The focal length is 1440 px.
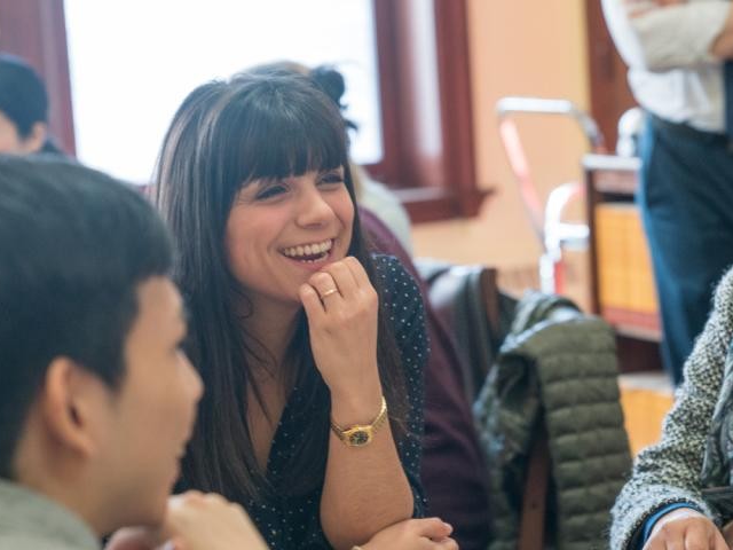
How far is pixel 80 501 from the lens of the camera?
102 cm

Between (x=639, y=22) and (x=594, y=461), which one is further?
(x=639, y=22)

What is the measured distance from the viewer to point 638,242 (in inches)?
155

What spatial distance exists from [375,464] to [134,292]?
25.4 inches

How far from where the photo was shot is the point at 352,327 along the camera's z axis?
162 centimetres

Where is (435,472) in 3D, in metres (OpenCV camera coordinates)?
(0.11, 0.31, 2.25)

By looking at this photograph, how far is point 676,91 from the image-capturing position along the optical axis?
110 inches

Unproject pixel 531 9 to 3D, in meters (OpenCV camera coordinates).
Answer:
(0.60, -0.96, 5.21)

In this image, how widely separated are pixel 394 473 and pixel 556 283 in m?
2.69

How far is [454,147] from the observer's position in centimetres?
510

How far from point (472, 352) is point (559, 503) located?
0.40m

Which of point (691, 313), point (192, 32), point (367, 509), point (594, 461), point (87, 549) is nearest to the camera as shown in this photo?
point (87, 549)

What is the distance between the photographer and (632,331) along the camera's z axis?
4.09 meters

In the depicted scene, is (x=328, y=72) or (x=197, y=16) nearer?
(x=328, y=72)

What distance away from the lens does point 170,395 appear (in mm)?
1044

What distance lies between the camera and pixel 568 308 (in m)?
2.45

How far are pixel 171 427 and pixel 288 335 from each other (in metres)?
0.73

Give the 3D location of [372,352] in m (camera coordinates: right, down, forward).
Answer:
(0.01, 0.09, 1.63)

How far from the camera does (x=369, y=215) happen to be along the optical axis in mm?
2603

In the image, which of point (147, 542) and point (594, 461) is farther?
point (594, 461)

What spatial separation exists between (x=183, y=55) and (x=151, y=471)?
383 centimetres

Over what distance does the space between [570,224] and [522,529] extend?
319cm

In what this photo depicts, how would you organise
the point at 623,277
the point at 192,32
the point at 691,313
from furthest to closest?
1. the point at 192,32
2. the point at 623,277
3. the point at 691,313
